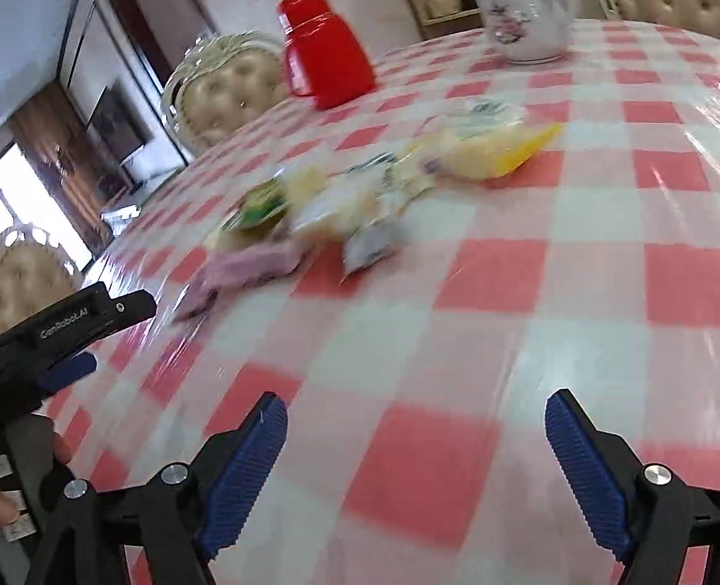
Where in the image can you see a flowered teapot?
(524, 17)

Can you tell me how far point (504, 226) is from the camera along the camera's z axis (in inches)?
8.81

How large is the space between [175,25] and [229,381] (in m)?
2.99

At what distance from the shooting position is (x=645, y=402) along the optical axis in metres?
0.12

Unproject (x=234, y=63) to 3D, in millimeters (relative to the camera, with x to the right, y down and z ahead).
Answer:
(-499, -842, 1198)

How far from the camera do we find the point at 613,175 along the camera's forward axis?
0.697 ft

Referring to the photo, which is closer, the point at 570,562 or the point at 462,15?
the point at 570,562

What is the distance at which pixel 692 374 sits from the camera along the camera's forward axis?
0.360 feet

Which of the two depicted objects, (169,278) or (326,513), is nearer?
(326,513)

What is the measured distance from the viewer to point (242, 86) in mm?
1220

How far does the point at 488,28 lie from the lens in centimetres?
44.6

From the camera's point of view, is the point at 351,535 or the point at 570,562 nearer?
the point at 570,562

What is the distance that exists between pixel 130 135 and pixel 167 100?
2492 mm

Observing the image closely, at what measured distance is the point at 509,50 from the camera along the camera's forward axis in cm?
43.2

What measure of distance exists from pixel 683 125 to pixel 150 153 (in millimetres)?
3780

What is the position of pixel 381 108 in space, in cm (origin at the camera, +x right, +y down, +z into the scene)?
(2.4, -26.8, 51.4)

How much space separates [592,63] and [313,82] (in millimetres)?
455

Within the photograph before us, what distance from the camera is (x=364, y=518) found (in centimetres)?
13.8
